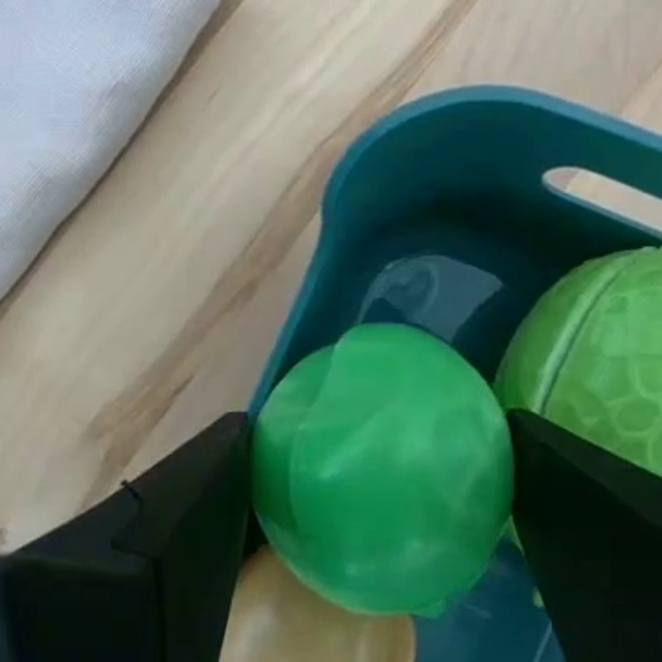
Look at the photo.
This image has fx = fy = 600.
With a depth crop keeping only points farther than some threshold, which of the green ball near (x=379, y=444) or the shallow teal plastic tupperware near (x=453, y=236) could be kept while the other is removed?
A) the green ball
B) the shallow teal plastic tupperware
B) the shallow teal plastic tupperware
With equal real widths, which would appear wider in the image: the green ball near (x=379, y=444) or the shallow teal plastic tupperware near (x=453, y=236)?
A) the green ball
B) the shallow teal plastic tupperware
A) the green ball
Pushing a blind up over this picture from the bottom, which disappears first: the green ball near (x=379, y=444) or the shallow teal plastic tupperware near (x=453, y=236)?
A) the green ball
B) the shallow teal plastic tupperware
A) the green ball
